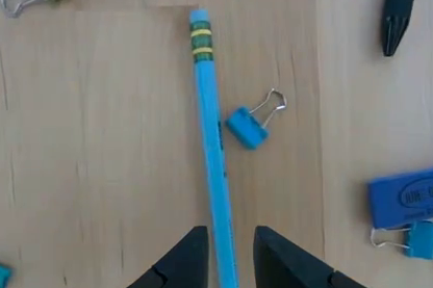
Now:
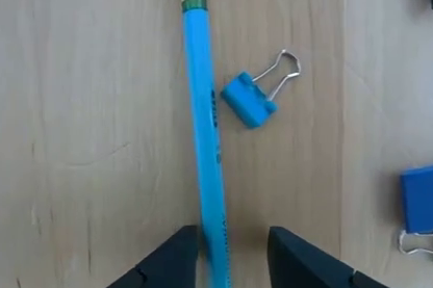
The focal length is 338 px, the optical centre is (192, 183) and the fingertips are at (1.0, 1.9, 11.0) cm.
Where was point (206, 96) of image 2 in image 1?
[214, 125]
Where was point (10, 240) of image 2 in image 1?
[58, 244]
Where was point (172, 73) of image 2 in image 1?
[186, 108]
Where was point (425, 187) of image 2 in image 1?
[387, 192]
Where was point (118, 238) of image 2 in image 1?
[145, 238]
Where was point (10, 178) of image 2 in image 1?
[59, 192]
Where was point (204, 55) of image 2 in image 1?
[212, 94]
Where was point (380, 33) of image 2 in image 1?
[346, 75]
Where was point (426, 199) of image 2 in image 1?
[388, 201]
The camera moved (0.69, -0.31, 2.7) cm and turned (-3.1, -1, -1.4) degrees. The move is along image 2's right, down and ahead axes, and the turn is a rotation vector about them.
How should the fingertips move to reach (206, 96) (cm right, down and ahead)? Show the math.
In image 1: (214, 125)
Lens distortion: small
Corrected for the turn = (214, 125) rotated by (3.1, 1, 1.4) degrees = (222, 107)
Shift in x = 222 - 206 = 16 px
Pixels from centre = 222 - 192 = 30 px
Depth = (focal length · move right - pixels from centre · move ahead) / shift = (338 · 0.69 - 30 · 2.7) / 16 = (233.22 - 81) / 16 = 152.22 / 16 = 9.5 cm
Right of the camera = (x - centre x) · depth / focal length = (206 - 192) · 9.5 / 338 = 0.4 cm
Down from the camera = (y - centre y) · depth / focal length = (96 - 183) · 9.5 / 338 = -2.4 cm
Offset = (right, down, depth) - fingertips = (0.4, -2.4, 9.5) - (1.0, 1.9, 11.0) = (-0.6, -4.3, -1.5) cm
Between the fingers? no
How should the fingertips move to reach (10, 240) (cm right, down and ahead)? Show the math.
In image 1: (58, 244)
Lens distortion: small
Corrected for the turn = (58, 244) rotated by (3.1, 1, 1.4) degrees = (65, 222)
Shift in x = 65 - 10 = 55 px
Pixels from centre = 65 - 192 = -127 px
Depth = (focal length · move right - pixels from centre · move ahead) / shift = (338 · 0.69 - (-127) · 2.7) / 55 = (233.22 - (-342.9)) / 55 = 576.12 / 55 = 10.5 cm
Right of the camera = (x - centre x) · depth / focal length = (10 - 192) · 10.5 / 338 = -5.7 cm
Down from the camera = (y - centre y) · depth / focal length = (240 - 183) · 10.5 / 338 = 1.8 cm
Offset = (right, down, depth) - fingertips = (-5.7, 1.8, 10.5) - (1.0, 1.9, 11.0) = (-6.7, -0.1, -0.5) cm
Between the fingers? no
